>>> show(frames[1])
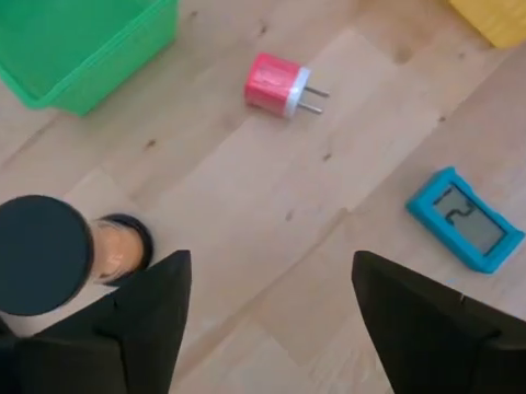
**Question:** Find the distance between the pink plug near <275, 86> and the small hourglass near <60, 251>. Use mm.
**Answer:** Approx. 153 millimeters

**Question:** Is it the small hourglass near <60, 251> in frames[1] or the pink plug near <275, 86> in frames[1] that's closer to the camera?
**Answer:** The small hourglass

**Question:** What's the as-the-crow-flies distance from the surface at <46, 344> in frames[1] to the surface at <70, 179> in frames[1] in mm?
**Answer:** Approx. 213 millimeters

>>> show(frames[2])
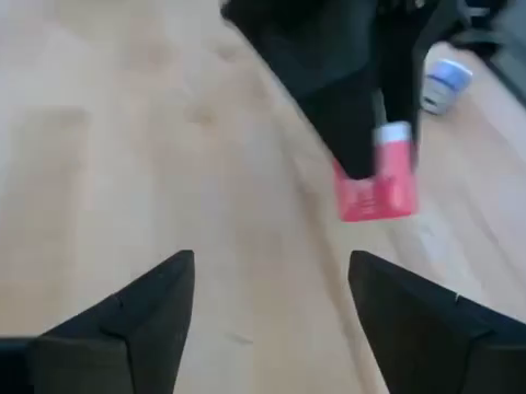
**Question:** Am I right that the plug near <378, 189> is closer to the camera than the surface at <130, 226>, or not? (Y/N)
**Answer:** Y

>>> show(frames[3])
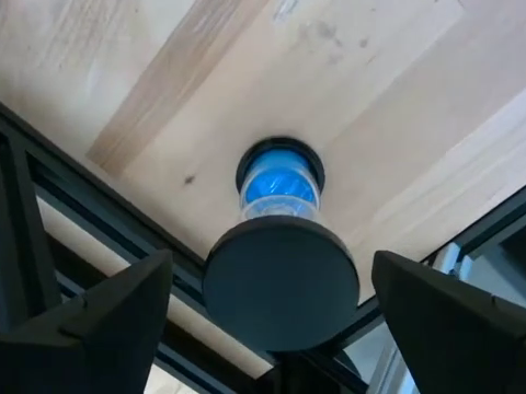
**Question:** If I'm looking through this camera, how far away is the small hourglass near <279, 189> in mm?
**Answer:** Approx. 164 millimeters

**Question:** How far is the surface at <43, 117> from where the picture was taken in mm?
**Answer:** Approx. 193 millimeters

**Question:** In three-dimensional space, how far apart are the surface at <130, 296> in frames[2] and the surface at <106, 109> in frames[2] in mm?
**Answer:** Approx. 218 millimeters

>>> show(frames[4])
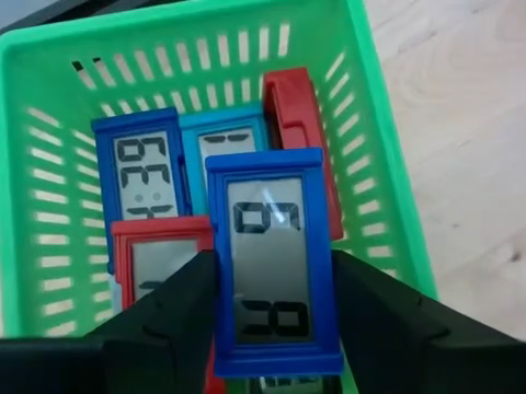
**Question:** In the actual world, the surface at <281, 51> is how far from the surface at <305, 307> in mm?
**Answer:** Approx. 86 millimeters

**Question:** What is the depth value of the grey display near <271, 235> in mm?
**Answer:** Approx. 100 millimeters

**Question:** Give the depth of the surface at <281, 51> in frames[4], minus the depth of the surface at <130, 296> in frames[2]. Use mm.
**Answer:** 55 millimeters

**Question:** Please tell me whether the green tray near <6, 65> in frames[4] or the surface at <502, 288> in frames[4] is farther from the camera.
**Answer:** The surface at <502, 288> in frames[4]

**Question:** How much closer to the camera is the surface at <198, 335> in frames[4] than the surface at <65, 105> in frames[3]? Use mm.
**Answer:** 113 millimeters

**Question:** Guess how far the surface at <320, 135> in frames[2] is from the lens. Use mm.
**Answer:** Approx. 129 millimeters

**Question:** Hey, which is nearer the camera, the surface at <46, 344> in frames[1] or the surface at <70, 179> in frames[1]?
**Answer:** The surface at <46, 344> in frames[1]

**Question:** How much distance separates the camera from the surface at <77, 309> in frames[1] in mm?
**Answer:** Approx. 212 millimeters

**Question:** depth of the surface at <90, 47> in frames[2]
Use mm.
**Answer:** Approx. 292 millimeters

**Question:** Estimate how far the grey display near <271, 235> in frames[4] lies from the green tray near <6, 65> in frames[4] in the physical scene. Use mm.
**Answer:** Approx. 93 millimeters

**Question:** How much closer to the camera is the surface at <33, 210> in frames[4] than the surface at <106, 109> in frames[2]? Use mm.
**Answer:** 150 millimeters

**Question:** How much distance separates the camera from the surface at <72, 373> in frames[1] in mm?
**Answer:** Approx. 43 millimeters

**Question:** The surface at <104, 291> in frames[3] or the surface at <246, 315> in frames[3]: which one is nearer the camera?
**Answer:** The surface at <104, 291> in frames[3]

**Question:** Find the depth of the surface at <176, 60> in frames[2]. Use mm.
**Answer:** Approx. 298 millimeters

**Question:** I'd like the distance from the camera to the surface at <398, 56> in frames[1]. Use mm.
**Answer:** Approx. 252 millimeters

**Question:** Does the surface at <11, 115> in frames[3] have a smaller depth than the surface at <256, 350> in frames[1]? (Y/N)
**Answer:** Y

